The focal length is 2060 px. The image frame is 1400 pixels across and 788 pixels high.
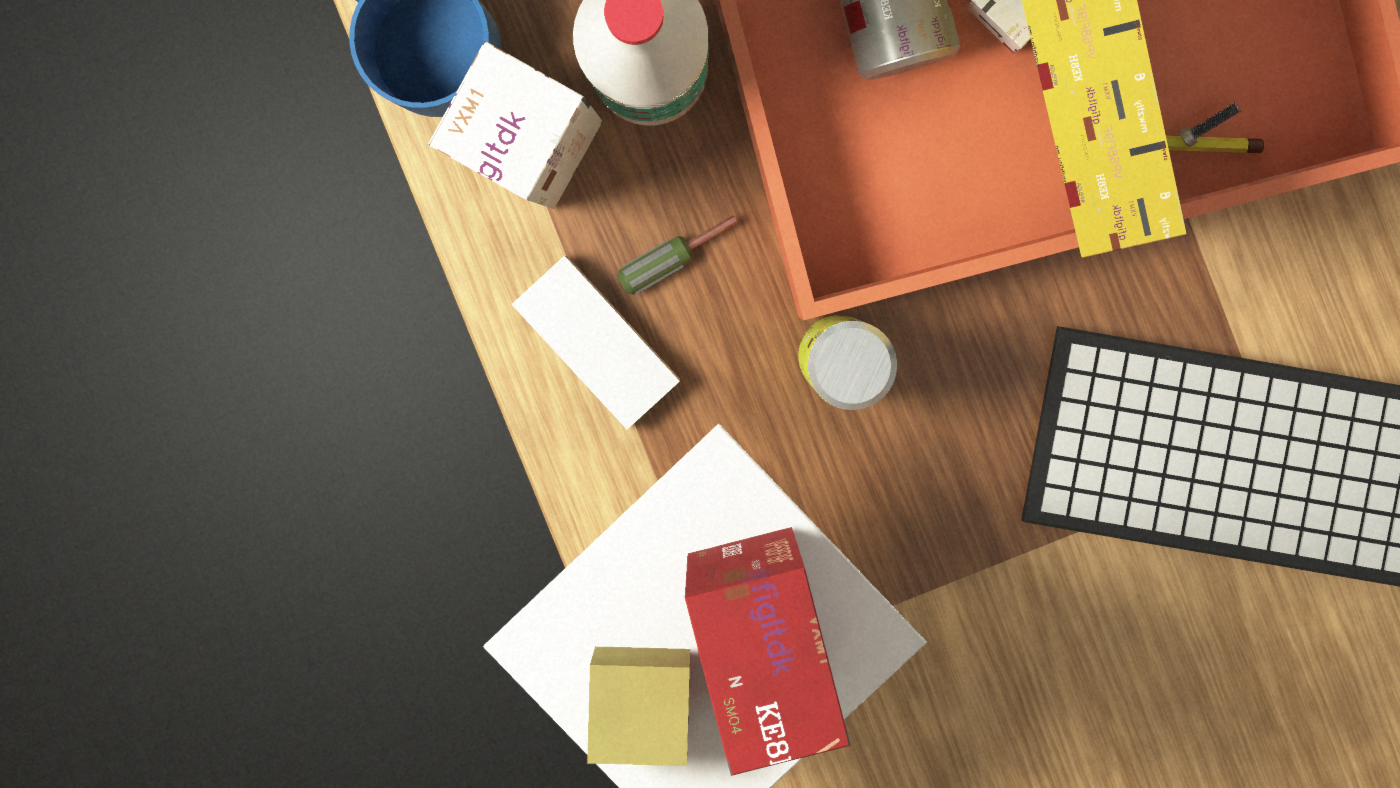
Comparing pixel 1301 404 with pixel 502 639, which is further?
pixel 1301 404

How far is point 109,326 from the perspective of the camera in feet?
7.55

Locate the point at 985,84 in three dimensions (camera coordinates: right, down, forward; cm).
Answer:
(18.6, -20.1, 134.1)

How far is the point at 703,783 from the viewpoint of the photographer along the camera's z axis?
46.89 inches

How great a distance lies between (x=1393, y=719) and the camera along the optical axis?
1.37 m

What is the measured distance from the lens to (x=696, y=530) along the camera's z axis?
1181 mm

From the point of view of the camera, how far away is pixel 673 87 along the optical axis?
45.37 inches

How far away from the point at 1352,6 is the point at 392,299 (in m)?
1.25

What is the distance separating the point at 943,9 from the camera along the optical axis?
1285 millimetres

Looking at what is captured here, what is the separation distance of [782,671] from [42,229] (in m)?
1.52

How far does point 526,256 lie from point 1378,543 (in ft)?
1.93

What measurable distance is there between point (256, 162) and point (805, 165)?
1.10m

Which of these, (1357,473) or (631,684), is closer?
(631,684)

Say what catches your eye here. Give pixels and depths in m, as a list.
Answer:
- screwdriver [665, 259]: 1.333 m
- block [638, 706]: 1.133 m

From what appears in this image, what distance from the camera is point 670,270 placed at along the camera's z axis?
1.34 metres

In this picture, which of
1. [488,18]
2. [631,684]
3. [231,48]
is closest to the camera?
[631,684]

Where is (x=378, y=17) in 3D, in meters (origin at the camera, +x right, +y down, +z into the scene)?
(-0.206, -0.241, 1.321)

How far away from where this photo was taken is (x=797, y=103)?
134.2 cm
